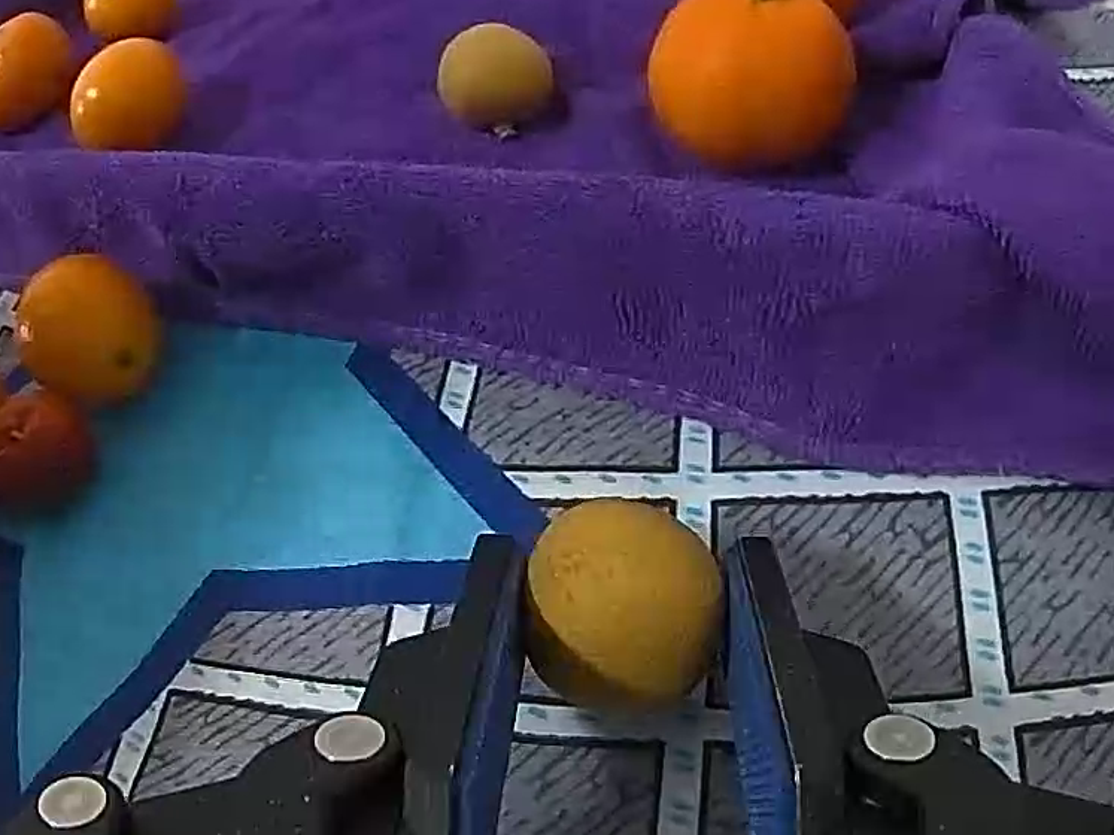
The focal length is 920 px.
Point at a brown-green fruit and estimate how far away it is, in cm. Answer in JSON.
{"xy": [494, 72], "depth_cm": 19.7}
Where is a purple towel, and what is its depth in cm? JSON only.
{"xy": [998, 288], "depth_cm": 12.4}
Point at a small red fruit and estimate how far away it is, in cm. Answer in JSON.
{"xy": [38, 449], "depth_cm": 14.5}
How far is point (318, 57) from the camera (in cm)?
24.6
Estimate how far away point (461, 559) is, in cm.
14.0
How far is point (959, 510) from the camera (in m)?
0.13
